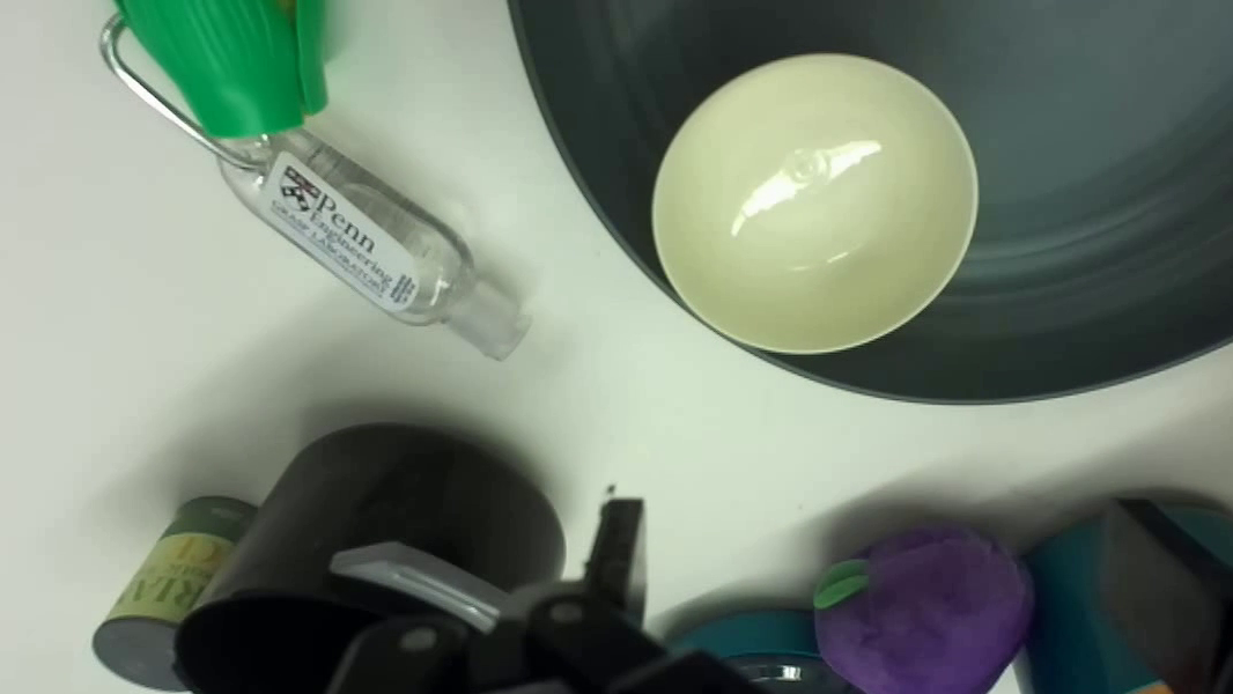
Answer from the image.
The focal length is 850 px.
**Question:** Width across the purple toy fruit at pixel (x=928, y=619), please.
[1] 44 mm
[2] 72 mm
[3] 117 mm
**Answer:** 2

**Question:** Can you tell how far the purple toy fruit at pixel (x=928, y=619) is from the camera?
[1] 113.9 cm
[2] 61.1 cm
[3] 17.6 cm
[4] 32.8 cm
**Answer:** 4

